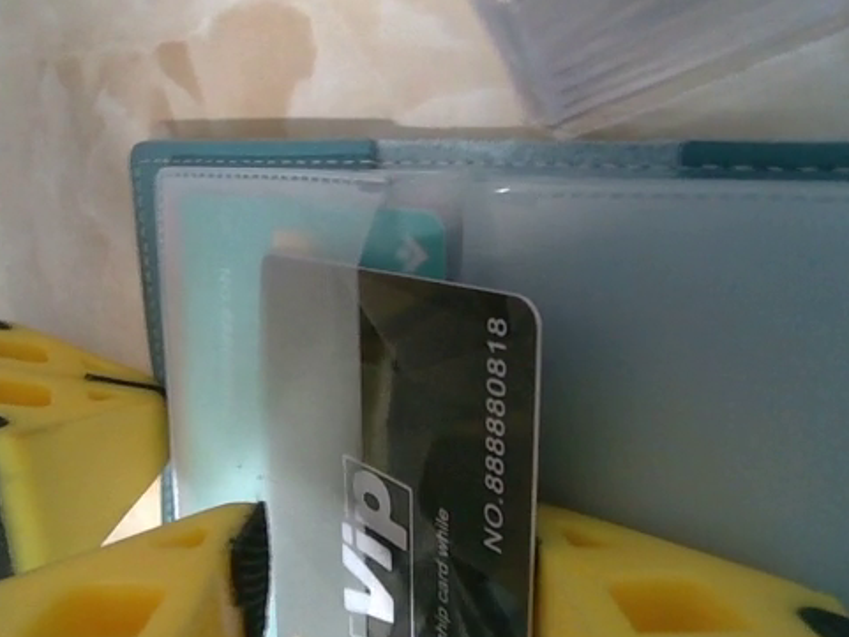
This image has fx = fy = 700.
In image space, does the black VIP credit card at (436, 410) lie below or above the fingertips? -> above
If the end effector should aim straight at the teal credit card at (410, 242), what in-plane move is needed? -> right by 0.1 inches, up by 1.4 inches
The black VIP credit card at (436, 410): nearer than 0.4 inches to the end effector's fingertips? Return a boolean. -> false
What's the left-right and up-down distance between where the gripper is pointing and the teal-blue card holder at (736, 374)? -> right by 1.5 inches, up by 1.1 inches
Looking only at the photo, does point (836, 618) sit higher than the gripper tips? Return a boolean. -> false
